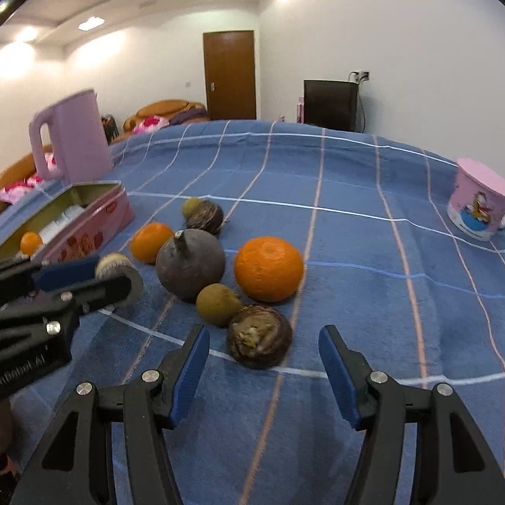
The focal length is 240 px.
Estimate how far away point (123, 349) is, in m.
0.13
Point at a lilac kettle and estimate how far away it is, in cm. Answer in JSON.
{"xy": [79, 144], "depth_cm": 33.4}
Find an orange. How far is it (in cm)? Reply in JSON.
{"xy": [267, 265], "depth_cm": 14.7}
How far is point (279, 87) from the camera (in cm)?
257.6
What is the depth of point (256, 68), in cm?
309.6
